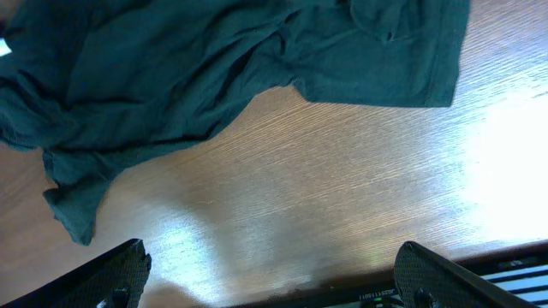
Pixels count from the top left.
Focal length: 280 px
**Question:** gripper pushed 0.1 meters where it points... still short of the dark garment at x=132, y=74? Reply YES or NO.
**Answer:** YES.

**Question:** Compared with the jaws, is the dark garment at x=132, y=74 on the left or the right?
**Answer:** left

